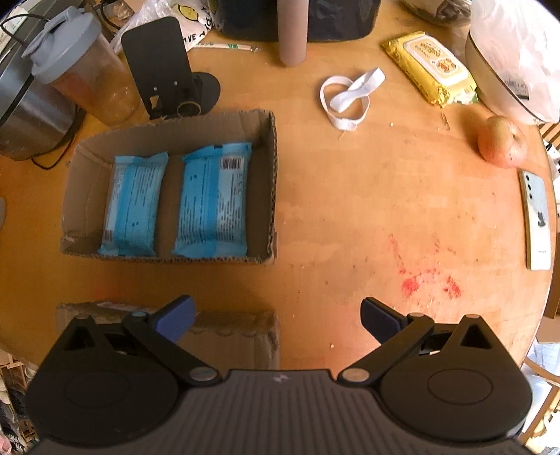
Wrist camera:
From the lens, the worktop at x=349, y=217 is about 27.6 cm away.
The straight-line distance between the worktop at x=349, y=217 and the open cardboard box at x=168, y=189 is 20.4 cm.
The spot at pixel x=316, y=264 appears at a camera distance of 27.1 cm.
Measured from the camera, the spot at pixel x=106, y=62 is 18.3 cm away.
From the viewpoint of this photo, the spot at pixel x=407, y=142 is 28.8 cm away.
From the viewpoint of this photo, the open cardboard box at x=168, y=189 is 27.0 cm away.
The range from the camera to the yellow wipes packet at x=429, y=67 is 26.2 cm.
